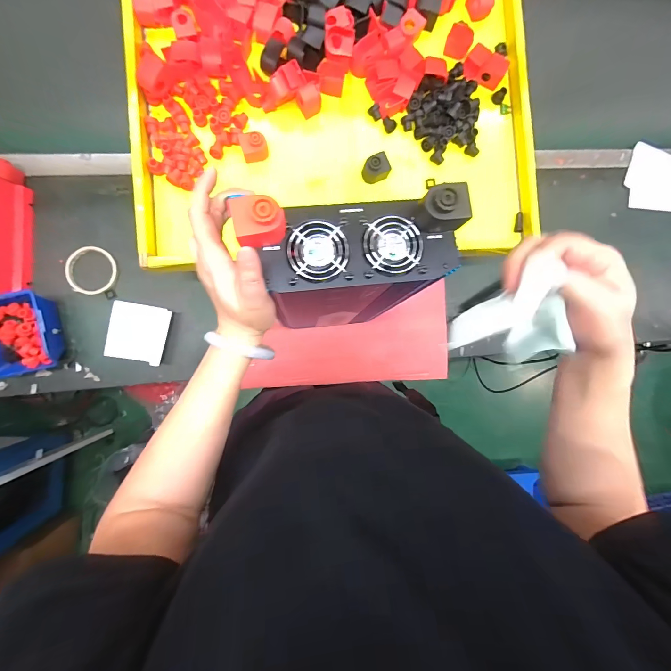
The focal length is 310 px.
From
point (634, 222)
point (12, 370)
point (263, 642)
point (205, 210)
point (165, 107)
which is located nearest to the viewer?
point (263, 642)

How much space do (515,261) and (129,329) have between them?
612 mm

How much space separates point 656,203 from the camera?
698 millimetres

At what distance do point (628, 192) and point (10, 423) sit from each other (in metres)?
1.95

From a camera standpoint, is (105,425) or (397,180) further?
(105,425)

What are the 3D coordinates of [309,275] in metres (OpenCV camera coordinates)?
(-0.023, -0.053, 0.275)

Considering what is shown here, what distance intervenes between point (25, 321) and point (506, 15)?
944mm

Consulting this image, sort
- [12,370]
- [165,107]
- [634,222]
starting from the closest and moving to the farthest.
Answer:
[165,107] < [12,370] < [634,222]

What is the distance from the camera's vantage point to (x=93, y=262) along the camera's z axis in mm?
572

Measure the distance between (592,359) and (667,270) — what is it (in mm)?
713

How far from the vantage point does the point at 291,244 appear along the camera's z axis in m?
0.27

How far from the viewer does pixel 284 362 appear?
0.62 meters

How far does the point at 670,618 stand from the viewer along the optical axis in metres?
0.16

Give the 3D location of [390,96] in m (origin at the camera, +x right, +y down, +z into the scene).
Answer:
(0.087, -0.376, 0.489)

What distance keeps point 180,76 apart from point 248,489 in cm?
56.9

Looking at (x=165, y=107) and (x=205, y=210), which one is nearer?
(x=205, y=210)

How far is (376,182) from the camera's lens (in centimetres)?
50.7

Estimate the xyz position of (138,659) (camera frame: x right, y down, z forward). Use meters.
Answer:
(-0.088, 0.145, 0.139)

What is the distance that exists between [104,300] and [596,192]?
3.275 feet

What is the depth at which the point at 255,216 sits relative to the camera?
24.1cm

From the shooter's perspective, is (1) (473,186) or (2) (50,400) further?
(2) (50,400)

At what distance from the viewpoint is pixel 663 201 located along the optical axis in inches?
27.24

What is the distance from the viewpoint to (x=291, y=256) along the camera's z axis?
0.899 feet
